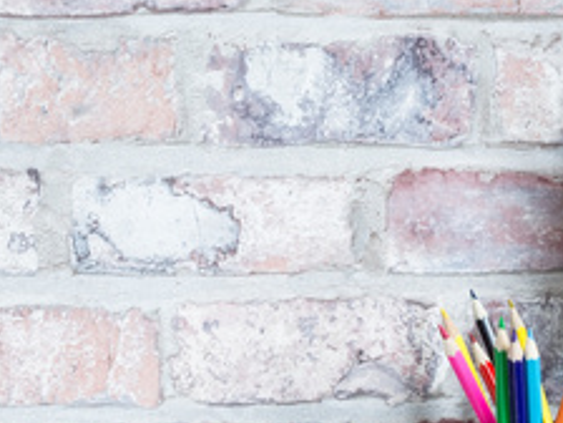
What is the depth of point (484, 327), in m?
0.90
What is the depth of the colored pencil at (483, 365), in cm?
89.4
